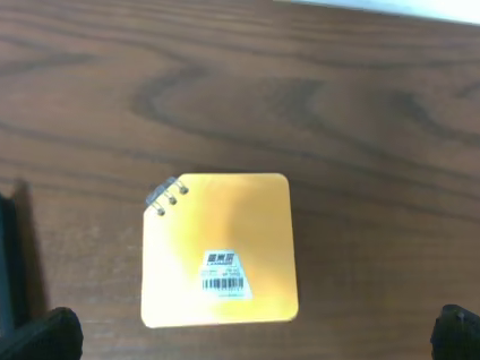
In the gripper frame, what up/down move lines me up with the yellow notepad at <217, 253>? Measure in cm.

down: 3.5 cm

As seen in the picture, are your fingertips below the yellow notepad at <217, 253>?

yes

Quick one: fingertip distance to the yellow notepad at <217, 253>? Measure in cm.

10.3 cm

